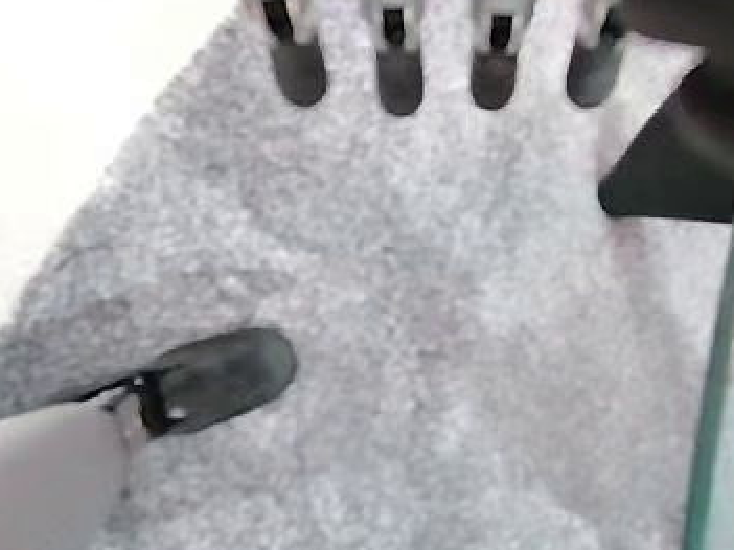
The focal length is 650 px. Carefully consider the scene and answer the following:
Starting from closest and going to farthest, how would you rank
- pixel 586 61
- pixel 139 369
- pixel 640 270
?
pixel 586 61 < pixel 139 369 < pixel 640 270

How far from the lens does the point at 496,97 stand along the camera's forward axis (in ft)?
0.553

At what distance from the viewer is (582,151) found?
658mm

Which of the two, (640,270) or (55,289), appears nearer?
(55,289)

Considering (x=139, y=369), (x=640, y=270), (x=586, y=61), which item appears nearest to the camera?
(x=586, y=61)

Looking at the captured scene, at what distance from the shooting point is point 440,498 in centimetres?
57.9

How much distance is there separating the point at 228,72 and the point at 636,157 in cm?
38.1

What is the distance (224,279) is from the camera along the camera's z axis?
1.890ft

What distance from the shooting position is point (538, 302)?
625 mm

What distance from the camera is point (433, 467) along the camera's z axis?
0.582 metres

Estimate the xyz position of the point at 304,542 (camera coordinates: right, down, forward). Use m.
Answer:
(-0.050, 0.223, 0.557)

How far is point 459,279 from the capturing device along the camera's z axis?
24.06 inches

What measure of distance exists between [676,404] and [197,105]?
0.548m

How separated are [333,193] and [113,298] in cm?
20.2

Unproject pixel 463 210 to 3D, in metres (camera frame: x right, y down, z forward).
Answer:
(0.095, -0.062, 0.622)

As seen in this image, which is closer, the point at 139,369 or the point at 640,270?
the point at 139,369

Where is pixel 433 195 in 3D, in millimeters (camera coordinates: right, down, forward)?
(66, -75, 618)

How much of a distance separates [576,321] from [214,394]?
34.6 centimetres

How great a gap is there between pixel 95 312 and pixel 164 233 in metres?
0.082

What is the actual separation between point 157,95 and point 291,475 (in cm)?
34.9

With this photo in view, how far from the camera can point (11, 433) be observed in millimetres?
297

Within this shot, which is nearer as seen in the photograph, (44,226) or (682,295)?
(44,226)

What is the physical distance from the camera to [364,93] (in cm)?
62.1
